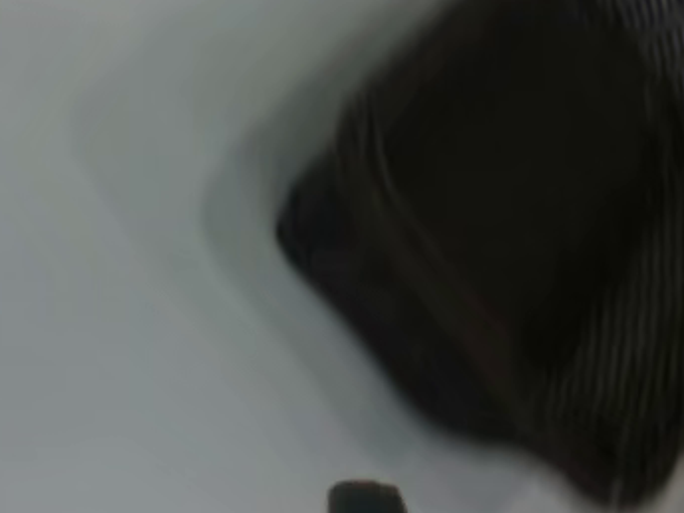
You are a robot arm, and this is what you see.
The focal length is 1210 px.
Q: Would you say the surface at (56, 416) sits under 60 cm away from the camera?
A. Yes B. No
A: A.
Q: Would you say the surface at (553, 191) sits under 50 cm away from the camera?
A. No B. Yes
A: A.
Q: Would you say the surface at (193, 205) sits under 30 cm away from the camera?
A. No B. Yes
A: A.
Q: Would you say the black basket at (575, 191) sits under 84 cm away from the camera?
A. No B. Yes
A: B.
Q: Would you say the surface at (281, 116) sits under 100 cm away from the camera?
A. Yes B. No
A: A.
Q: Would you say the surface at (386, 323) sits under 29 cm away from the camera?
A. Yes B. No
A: B.
